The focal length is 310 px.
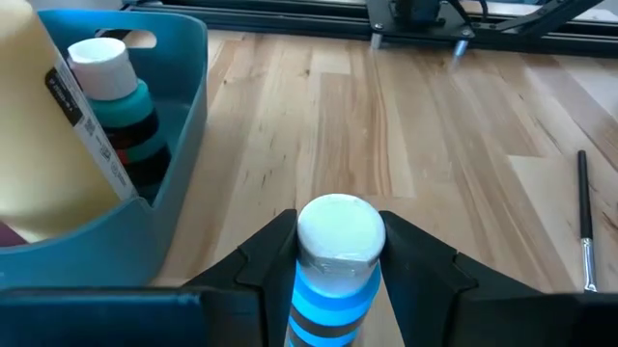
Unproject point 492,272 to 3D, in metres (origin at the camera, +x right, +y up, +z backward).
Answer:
(0.038, -0.020, -0.065)

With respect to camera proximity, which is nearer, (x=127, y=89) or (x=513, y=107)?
(x=127, y=89)

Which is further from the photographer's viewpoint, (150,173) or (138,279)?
(150,173)

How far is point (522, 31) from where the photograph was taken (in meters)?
0.388

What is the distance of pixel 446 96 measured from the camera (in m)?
0.324

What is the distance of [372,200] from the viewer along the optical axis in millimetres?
228

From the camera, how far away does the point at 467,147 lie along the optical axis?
27.2 cm

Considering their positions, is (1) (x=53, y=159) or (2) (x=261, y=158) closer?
(1) (x=53, y=159)

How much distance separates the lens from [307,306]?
10.5 cm

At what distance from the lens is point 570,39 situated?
1.296 feet

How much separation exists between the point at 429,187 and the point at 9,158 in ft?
0.772

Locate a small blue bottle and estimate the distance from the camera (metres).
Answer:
(333, 280), 0.093 metres

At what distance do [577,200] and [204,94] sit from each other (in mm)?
296

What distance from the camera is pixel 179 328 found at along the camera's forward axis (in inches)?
1.39

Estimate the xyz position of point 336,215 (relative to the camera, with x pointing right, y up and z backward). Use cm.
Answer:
(0.8, -1.2, -9.5)

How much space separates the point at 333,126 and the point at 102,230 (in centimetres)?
20.2

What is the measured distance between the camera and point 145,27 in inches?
9.65

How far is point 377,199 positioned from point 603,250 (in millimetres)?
153
